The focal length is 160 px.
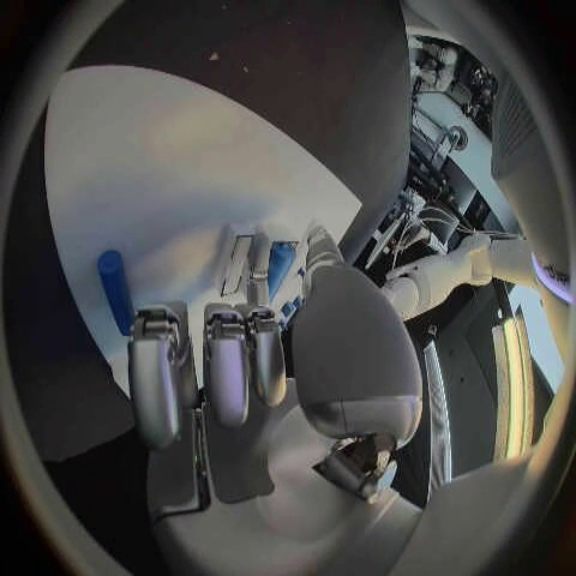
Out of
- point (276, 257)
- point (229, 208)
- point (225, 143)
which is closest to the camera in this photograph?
point (225, 143)

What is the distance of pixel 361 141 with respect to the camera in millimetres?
157

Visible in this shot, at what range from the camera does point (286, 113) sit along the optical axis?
0.085m

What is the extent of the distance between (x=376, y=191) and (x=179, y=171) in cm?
37.1

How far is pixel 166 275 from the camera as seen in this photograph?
0.099 meters

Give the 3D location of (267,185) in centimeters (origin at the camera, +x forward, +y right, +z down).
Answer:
(11.5, -1.3, -6.3)

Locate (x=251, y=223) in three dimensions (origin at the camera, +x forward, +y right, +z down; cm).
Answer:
(13.1, -2.7, -4.3)

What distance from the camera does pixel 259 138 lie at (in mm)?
86

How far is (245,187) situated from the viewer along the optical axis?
104mm

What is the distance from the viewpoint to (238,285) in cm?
14.9

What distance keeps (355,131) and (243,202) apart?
14.6cm

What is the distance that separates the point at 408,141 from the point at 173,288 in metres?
0.489

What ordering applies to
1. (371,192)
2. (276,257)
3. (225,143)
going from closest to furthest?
(225,143) < (276,257) < (371,192)

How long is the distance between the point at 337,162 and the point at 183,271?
0.585 feet

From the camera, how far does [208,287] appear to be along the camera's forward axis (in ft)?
0.465

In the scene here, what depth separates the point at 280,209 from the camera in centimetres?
14.3

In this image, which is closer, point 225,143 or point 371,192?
point 225,143

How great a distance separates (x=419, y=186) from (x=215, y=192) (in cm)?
74.7

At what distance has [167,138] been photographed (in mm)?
52

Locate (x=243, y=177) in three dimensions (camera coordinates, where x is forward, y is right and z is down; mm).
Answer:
(97, -27, -59)

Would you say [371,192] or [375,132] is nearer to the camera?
[375,132]

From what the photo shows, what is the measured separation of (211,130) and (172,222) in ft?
0.160

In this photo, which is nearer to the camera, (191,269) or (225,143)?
(225,143)
